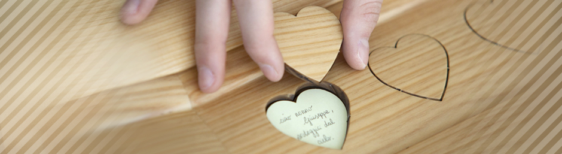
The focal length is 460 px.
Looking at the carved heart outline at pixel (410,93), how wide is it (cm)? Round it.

about 5 cm

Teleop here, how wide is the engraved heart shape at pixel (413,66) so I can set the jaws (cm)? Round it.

about 5 cm

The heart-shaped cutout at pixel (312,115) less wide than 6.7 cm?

yes

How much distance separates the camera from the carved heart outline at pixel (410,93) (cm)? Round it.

about 27 cm

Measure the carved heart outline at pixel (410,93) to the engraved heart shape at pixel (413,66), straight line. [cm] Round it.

about 2 cm

